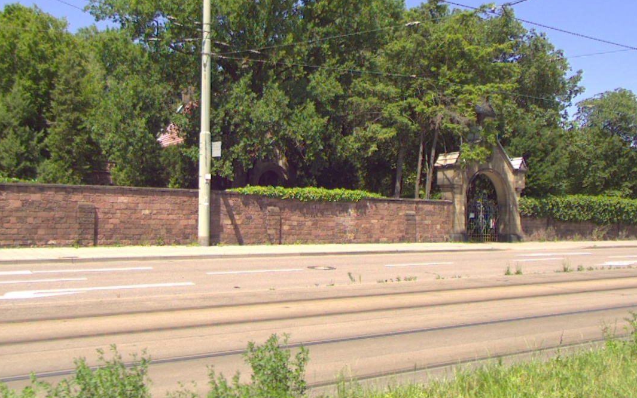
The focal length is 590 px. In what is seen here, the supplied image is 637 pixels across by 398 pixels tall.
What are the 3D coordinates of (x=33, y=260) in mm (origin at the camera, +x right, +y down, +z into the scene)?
(-7269, 1514, 14232)

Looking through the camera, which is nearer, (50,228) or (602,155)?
(50,228)

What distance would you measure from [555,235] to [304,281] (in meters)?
24.7

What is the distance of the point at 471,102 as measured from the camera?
3072 centimetres

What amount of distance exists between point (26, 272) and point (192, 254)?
5579mm

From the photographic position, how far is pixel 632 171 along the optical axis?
54205mm

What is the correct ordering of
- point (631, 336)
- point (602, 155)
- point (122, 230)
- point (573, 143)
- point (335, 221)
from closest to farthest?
point (631, 336) → point (122, 230) → point (335, 221) → point (573, 143) → point (602, 155)

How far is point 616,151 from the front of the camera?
55890 mm

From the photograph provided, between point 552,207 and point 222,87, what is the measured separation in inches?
743

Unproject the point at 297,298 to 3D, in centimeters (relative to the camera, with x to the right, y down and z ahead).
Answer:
(-39, 165, 1017)

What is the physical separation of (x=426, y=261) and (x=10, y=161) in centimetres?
2266

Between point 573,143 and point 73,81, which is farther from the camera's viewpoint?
point 73,81

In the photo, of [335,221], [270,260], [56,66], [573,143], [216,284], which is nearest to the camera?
[216,284]

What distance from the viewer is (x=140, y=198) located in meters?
19.9

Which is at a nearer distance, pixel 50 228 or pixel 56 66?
pixel 50 228

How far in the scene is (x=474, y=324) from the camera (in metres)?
8.36

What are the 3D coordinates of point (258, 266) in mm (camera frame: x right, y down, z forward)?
(-1583, 1689, 15106)

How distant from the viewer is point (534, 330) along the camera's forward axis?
8124 millimetres

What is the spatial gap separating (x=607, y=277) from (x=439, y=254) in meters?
6.00

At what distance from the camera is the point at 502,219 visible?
31644 millimetres

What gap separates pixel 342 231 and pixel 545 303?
49.6 ft

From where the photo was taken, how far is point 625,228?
127 ft

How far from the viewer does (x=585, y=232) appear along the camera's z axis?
3603cm
